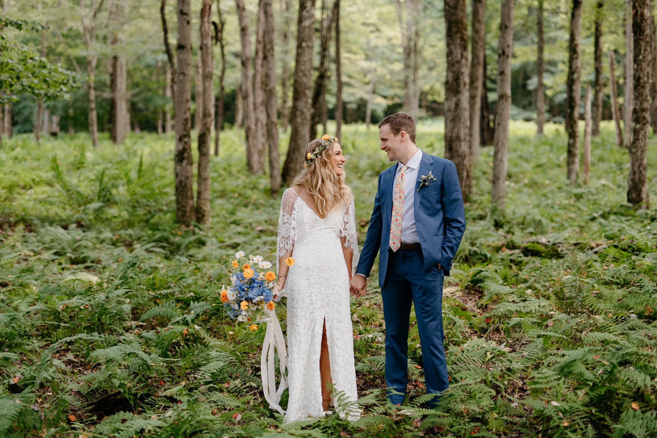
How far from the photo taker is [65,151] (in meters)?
17.7

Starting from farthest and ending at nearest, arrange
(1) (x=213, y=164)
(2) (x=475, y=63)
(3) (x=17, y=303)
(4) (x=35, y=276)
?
(1) (x=213, y=164) → (2) (x=475, y=63) → (4) (x=35, y=276) → (3) (x=17, y=303)

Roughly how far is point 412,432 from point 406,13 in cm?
2800

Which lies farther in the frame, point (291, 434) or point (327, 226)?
point (327, 226)

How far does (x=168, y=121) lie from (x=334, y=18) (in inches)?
780

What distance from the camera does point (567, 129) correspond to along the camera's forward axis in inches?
495

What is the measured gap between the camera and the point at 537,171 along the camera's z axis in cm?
1547

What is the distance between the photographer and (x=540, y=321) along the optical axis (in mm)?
4883

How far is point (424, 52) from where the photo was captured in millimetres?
31188

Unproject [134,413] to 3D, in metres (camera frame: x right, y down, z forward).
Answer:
(-1.79, 1.80, 3.99)

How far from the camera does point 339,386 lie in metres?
3.89

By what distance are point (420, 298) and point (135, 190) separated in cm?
920

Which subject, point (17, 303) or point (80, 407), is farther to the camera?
point (17, 303)

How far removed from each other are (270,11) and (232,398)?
38.2 ft

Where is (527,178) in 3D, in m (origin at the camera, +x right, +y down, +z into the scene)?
(6.79, -1.39, 14.77)

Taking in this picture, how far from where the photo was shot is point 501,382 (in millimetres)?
4051

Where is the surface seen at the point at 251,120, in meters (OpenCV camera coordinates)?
(-2.73, -3.50, 15.27)

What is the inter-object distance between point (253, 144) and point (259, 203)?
3747mm

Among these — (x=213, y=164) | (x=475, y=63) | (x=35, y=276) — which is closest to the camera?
(x=35, y=276)

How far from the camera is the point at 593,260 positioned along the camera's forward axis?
6.32 m

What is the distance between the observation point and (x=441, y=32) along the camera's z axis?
26.3 metres

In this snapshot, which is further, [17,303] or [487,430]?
[17,303]

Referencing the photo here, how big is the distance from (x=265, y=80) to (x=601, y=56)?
11461 millimetres
